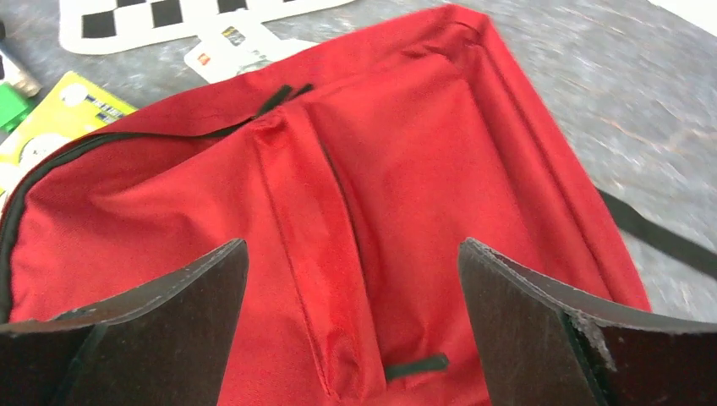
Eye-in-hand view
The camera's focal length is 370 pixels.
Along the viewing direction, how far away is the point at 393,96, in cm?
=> Roughly 31 centimeters.
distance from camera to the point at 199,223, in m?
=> Roughly 0.28 meters.
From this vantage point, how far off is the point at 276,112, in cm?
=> Roughly 29 centimeters.
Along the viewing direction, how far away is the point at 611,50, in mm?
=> Roughly 421 millimeters.
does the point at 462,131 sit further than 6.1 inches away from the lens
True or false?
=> True.
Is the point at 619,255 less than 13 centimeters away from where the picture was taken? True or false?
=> False.
